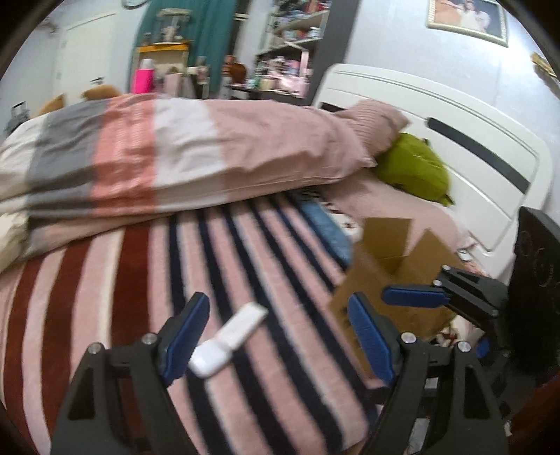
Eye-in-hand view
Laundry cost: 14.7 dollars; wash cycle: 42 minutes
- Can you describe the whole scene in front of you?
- You are looking over a bed with striped and patterned bedding, with a small white object lying on it. An open brown box sits on the right near a black gripper, and a green pillow lies further back by a white headboard. Curtains and shelves are visible in the background.
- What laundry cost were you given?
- 14.7 dollars
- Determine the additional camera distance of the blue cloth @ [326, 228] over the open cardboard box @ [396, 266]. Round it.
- 20 centimeters
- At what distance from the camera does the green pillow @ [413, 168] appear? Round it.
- 61 centimeters
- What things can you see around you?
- Bed, striped bedding, green pillow, brown box, small white object, curtains, shelves
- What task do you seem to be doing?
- You seem to be reaching toward a small white object on the bed, perhaps to pick it up.
